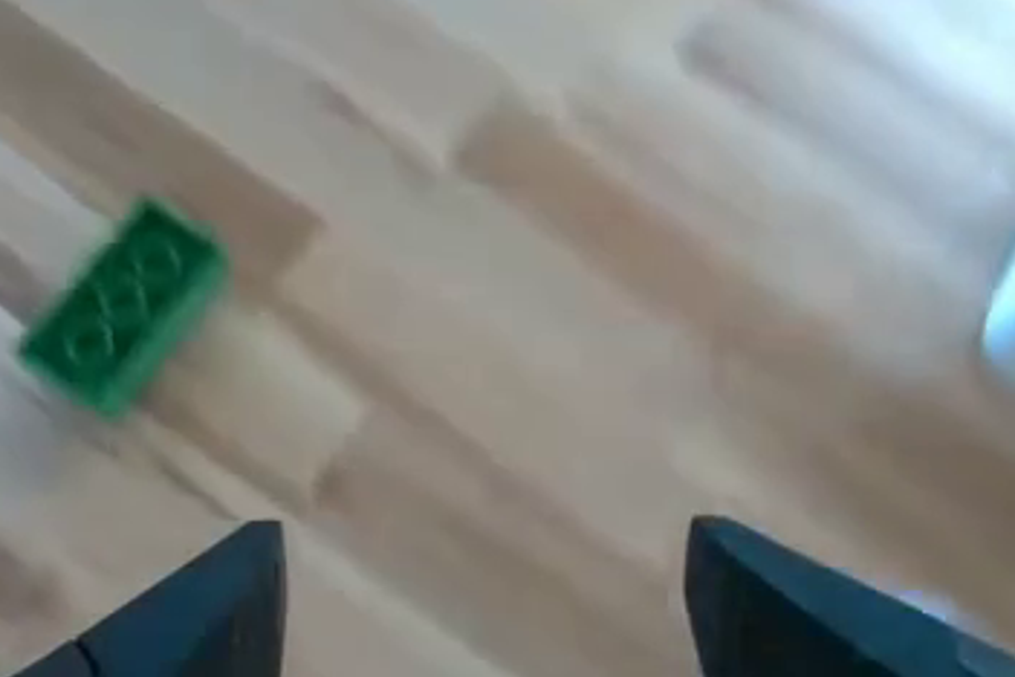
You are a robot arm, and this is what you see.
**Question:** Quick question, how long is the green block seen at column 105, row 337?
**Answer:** 6.5 cm

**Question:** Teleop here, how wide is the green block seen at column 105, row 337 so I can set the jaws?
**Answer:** 3.5 cm

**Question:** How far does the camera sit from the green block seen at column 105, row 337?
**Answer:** 28.0 cm

